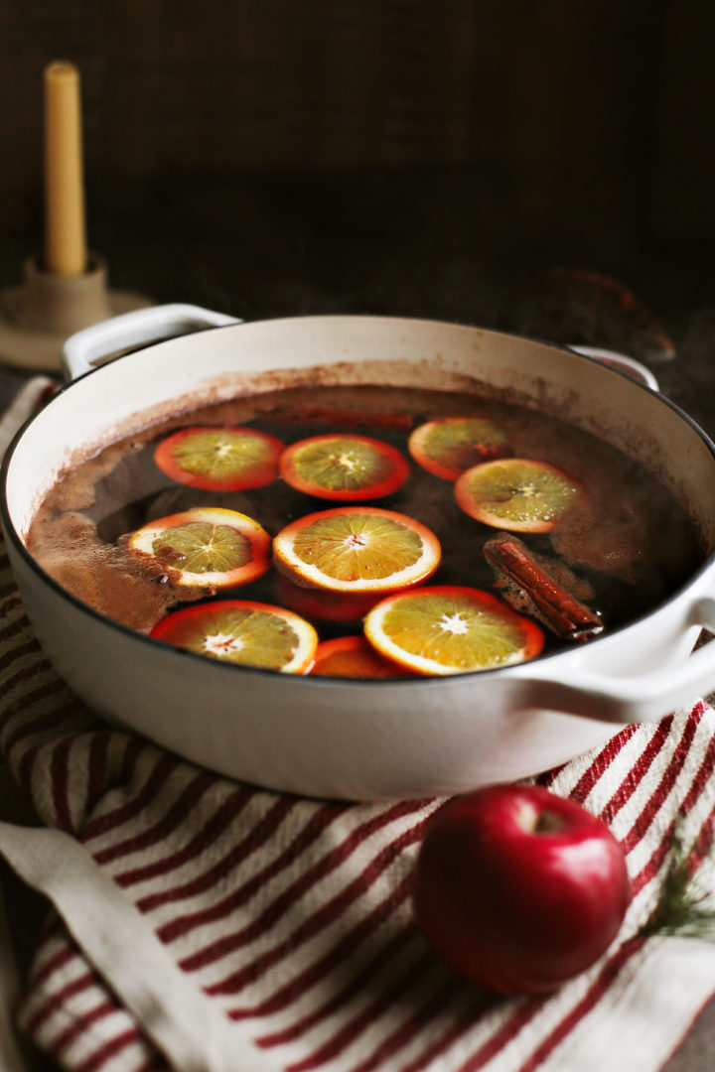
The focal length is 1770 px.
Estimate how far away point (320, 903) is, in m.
0.671
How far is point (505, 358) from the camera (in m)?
0.901
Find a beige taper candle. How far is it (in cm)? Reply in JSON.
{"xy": [64, 172], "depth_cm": 108.0}
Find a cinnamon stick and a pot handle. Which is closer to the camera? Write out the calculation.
Cinnamon stick: at (542, 590), depth ≈ 75.0 cm
Pot handle: at (135, 334), depth ≈ 88.7 cm
Compare the depths: 75.0 < 88.7
Closer: cinnamon stick
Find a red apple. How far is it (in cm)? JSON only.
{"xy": [517, 886], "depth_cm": 62.7}
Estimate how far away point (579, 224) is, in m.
1.418
